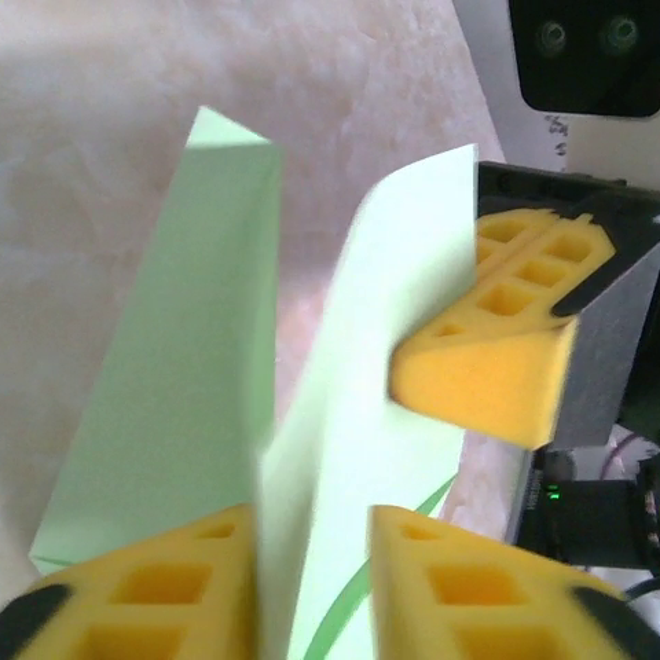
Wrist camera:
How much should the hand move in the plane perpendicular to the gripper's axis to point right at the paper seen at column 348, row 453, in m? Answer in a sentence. Centering the claw on the paper seen at column 348, row 453 means moving it 0.006 m right and 0.001 m up.
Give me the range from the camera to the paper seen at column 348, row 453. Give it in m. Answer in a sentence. The paper seen at column 348, row 453 sits 0.112 m from the camera.
